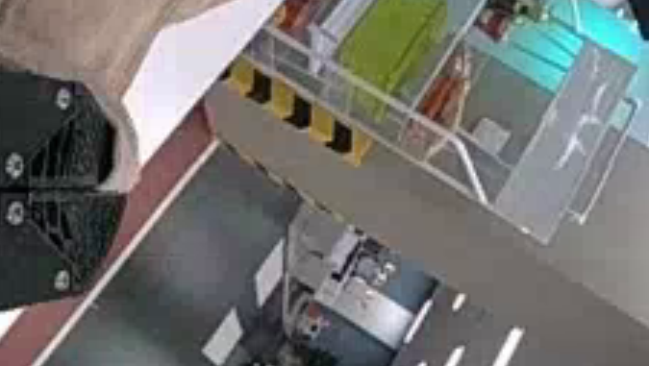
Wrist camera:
Farther one, the spot at (529,157) or the spot at (229,162)?
a. the spot at (229,162) b. the spot at (529,157)
a
Farther one, the spot at (188,142) or the spot at (237,229)?
a. the spot at (237,229) b. the spot at (188,142)
a
Farther one, the spot at (292,15) or the spot at (151,194)?
a. the spot at (151,194) b. the spot at (292,15)
a
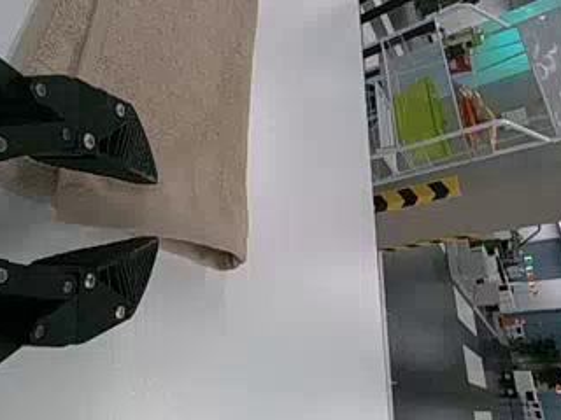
Farther one, the spot at (165,177) or the spot at (489,366)?
a. the spot at (165,177) b. the spot at (489,366)
b
Farther one, the spot at (263,175) or the spot at (414,184)?
a. the spot at (263,175) b. the spot at (414,184)
b
Farther one, the spot at (300,359) or the spot at (556,308)?
a. the spot at (556,308) b. the spot at (300,359)
a
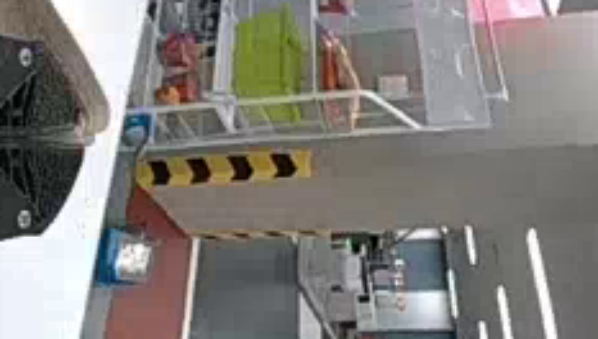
Farther one, the spot at (242,109) or the spot at (535,173)?
a. the spot at (535,173) b. the spot at (242,109)
a
Farther one, the spot at (455,206) or the spot at (488,276)?
a. the spot at (455,206) b. the spot at (488,276)
b
Farther one, the spot at (540,91) or the spot at (237,219)?
a. the spot at (237,219) b. the spot at (540,91)
a
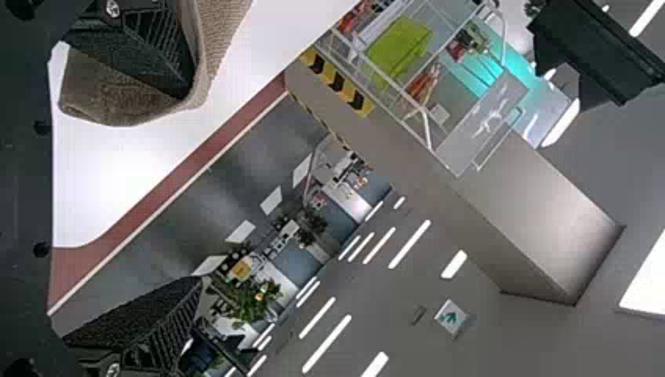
Farther one, the spot at (286,140) or the spot at (535,101)?
a. the spot at (286,140) b. the spot at (535,101)
a
Farther one, the spot at (397,252) or the spot at (588,289)?
a. the spot at (397,252) b. the spot at (588,289)
a
